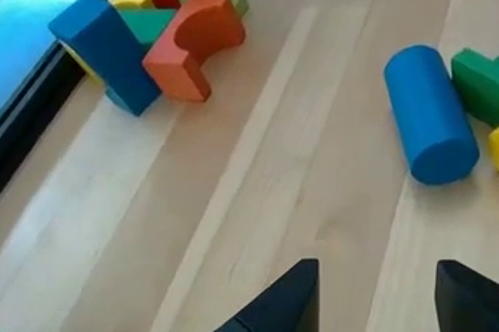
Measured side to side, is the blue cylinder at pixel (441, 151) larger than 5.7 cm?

No.

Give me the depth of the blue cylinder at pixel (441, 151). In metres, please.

0.194 m.

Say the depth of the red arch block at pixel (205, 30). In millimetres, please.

293 mm.

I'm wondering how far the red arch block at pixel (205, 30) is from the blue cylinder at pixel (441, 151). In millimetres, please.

177 mm.

